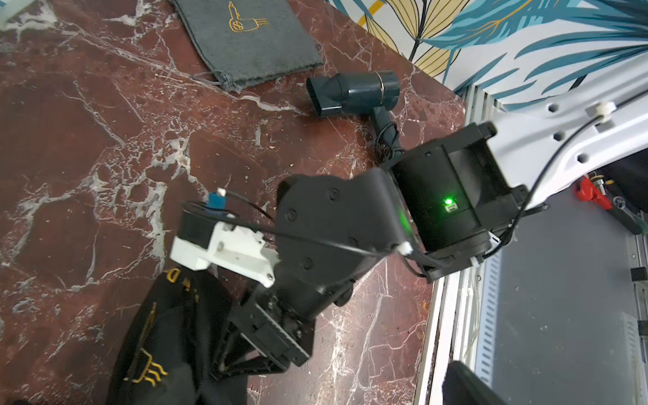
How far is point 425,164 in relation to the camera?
8.50 inches

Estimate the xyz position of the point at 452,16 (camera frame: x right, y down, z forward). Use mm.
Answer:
(269, -363, 620)

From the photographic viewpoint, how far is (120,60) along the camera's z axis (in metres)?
0.412

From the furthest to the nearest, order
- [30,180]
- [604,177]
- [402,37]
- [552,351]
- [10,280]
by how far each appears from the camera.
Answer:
[604,177], [402,37], [552,351], [30,180], [10,280]

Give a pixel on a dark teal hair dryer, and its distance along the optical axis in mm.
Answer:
(357, 89), 486 mm

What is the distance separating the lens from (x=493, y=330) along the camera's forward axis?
19.52 inches

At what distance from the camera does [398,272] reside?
469 mm

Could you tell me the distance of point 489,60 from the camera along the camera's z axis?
0.665 m

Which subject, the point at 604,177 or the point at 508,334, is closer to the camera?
the point at 508,334

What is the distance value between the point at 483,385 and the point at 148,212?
389 millimetres

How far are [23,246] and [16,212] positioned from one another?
0.038 meters

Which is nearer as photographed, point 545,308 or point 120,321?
point 120,321

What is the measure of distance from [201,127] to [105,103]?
0.121 m

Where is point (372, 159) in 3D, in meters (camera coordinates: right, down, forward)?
(0.087, -0.072, 0.529)

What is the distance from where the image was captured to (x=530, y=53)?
626 mm

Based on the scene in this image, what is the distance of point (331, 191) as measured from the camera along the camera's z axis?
0.161 metres

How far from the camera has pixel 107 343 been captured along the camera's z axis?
0.994 ft
